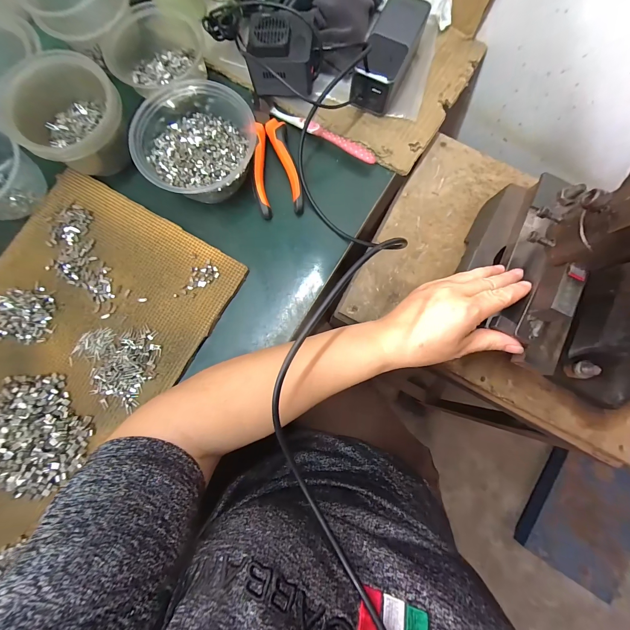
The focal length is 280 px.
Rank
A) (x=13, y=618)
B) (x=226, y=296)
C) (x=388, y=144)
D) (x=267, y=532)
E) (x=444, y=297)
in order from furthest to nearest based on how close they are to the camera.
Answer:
1. (x=388, y=144)
2. (x=226, y=296)
3. (x=444, y=297)
4. (x=267, y=532)
5. (x=13, y=618)

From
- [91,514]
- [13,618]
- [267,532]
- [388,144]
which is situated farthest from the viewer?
[388,144]

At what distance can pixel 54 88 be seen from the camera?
325 mm

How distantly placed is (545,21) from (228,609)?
2.141 ft

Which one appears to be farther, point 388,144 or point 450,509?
point 450,509

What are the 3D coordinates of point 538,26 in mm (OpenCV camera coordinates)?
(283, -365, 358)

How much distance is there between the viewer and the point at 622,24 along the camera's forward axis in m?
0.32

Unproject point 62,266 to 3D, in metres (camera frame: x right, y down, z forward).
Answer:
(-0.299, -0.057, 0.334)

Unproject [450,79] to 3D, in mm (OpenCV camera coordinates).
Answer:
(183, -319, 383)

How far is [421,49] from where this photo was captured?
39.2 cm

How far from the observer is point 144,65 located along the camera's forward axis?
368 mm

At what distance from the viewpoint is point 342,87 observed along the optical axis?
380 mm

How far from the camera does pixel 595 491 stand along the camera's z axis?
89.8 cm

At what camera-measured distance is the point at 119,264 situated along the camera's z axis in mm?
339

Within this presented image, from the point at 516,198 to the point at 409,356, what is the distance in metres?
0.24

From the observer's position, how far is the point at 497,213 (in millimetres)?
331

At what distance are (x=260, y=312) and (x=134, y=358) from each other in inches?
5.84

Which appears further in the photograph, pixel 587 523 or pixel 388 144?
pixel 587 523

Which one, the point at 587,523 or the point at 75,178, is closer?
the point at 75,178

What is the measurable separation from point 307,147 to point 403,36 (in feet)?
0.54

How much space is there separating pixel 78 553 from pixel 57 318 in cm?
27.0

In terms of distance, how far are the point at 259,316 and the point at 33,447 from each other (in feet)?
0.90

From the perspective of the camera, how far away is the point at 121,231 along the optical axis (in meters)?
0.34
